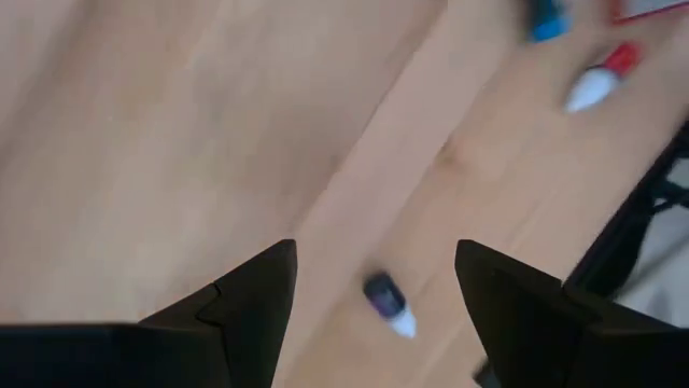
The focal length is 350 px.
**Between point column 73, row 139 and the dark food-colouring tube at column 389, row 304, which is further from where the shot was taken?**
The dark food-colouring tube at column 389, row 304

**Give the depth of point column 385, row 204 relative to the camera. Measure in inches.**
~8.2 inches

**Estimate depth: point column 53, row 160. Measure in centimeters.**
~15.9 centimeters

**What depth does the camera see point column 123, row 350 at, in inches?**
~1.4 inches

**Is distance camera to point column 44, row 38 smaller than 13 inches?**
Yes

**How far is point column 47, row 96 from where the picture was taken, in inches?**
~6.0 inches

